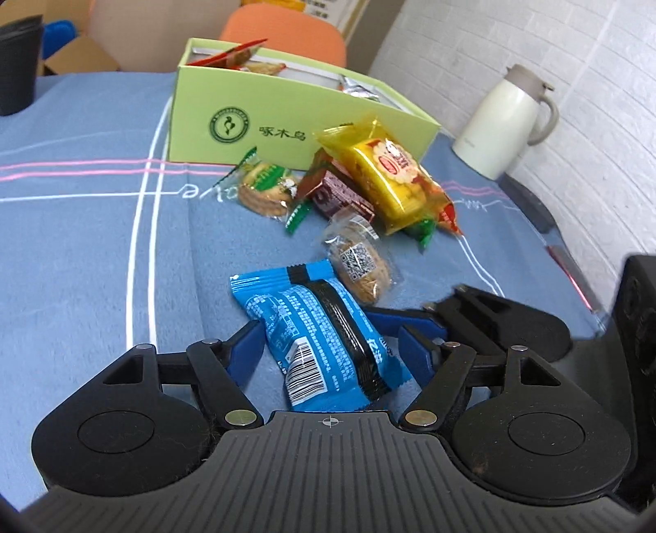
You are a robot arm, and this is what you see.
> Tell me if the yellow packet located at (390,176) is nearer to the camera than 0.3 m. Answer yes or no.
Yes
> how far away is the surface at (541,395) from the camera in this shot
0.062 m
> Could you tell me how far apart the white thermos jug located at (499,122) and the surface at (197,182) really are?
0.574 m
> Camera distance of the green-wrapped cookie located at (267,189)?
0.232 m
> If you stretched a string from the surface at (456,383) straight to the green box located at (286,127), how long would it be?
0.251 m
